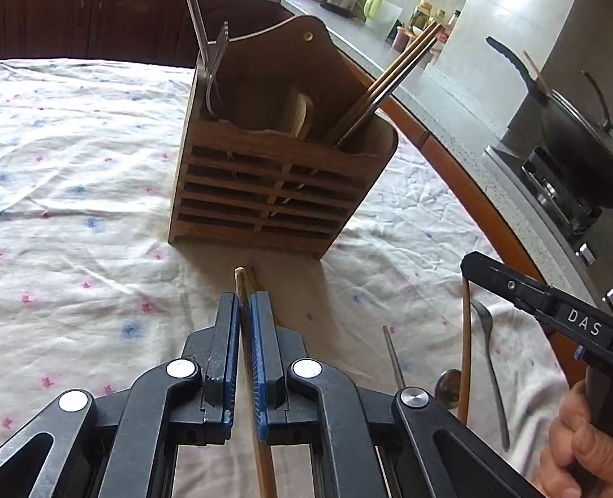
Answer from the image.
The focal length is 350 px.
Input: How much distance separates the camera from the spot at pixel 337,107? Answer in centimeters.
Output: around 26 centimeters
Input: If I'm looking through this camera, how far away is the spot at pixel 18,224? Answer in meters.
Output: around 0.20 meters
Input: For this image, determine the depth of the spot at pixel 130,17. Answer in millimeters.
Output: around 927 millimeters
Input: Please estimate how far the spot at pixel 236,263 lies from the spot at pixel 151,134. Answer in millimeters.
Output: around 180 millimeters
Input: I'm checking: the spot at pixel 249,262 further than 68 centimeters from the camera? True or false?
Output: false
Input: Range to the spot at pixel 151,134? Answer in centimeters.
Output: around 33 centimeters
